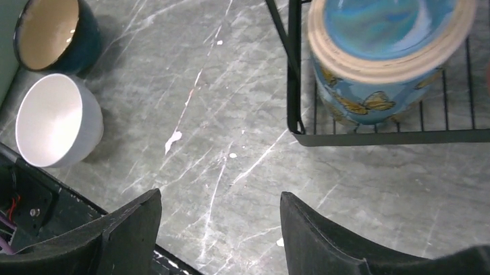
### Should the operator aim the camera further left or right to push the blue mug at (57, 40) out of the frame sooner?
right

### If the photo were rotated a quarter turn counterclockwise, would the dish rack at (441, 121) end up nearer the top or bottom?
top

